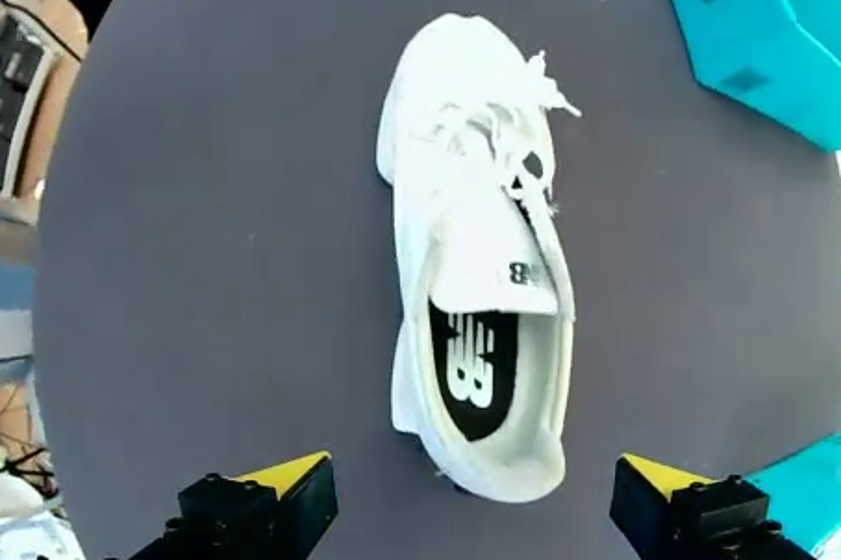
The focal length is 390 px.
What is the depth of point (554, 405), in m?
0.18
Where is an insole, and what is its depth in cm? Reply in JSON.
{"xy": [476, 345], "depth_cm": 22.2}
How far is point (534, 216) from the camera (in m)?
0.16
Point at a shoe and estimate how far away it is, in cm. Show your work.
Position in the image: (464, 145)
Endpoints: (396, 256), (563, 260)
Apparent span = √((563 − 396)² + (260 − 256)²) = 167 px
Real span ≈ 7.3 cm
Depth = focal length × real span / apparent span = 390 × 7.3 / 167 = 17.0 cm
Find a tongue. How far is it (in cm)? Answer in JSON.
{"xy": [493, 269], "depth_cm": 15.7}
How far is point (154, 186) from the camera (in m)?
0.21
